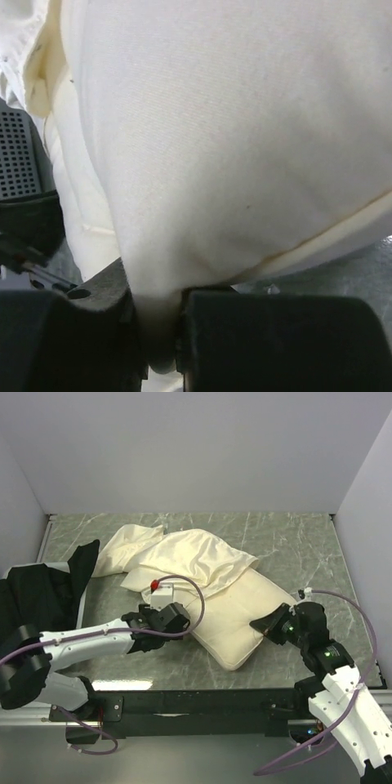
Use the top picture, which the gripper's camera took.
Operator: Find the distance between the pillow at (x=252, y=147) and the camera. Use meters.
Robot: 0.075 m
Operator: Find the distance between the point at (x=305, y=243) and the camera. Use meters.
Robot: 0.091 m
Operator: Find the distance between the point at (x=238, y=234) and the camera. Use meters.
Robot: 0.083 m
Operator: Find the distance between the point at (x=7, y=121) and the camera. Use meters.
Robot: 0.561 m
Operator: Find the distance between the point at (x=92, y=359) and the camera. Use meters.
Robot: 0.037 m
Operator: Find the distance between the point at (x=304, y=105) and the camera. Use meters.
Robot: 0.073 m
